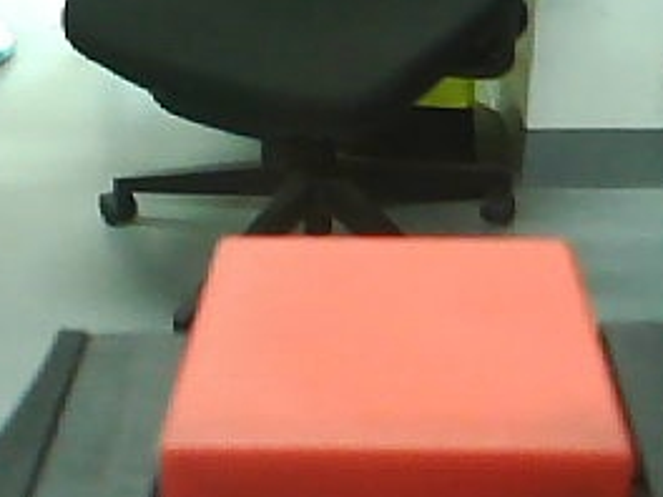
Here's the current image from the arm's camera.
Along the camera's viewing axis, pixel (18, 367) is 1.66 m out.
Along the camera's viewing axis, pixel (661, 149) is 2.00 m out.
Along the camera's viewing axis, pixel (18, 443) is 0.09 m out.
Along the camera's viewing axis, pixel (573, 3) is 1.87 m out.
